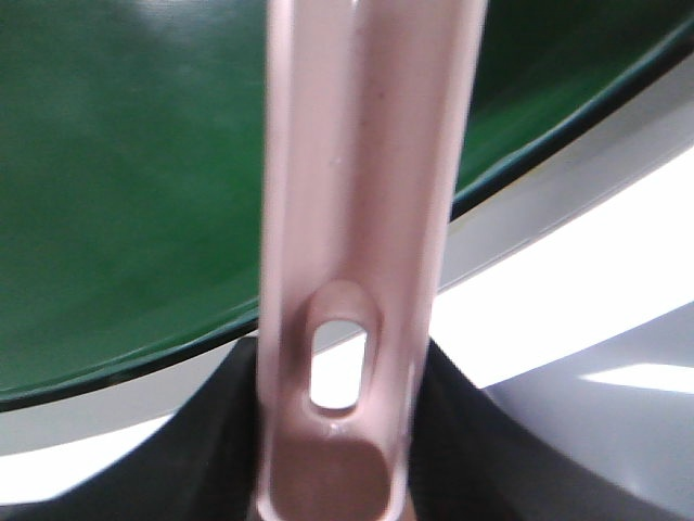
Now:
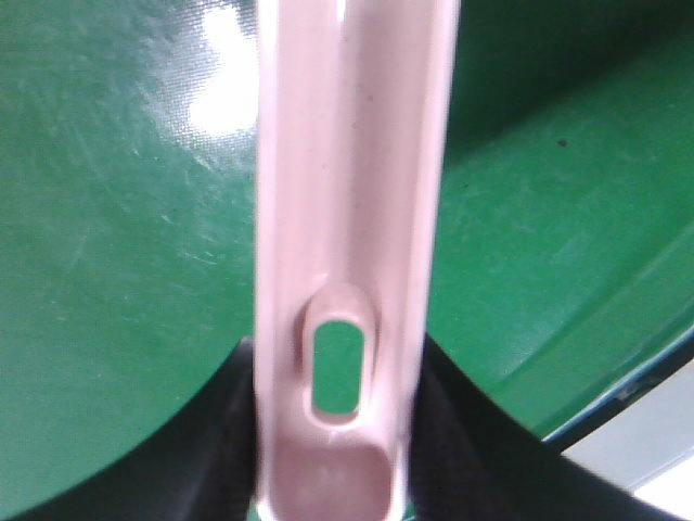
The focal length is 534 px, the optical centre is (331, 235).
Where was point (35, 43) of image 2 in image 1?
out of view
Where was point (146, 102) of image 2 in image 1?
out of view
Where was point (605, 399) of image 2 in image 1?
[672, 41]
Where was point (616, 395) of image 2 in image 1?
[691, 31]
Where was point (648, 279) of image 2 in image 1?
out of view
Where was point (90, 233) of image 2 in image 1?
out of view
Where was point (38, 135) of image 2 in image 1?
out of view
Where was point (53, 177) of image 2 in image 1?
out of view
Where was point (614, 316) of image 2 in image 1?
out of view
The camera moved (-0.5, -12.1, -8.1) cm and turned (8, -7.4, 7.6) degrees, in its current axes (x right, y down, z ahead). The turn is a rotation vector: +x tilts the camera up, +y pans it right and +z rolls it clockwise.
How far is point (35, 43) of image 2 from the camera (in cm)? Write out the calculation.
In image 1: out of view, so can't triangulate
Estimated depth ≈ 16.8 cm
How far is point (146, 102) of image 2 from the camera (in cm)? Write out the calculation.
In image 1: out of view, so can't triangulate
Estimated depth ≈ 17.5 cm
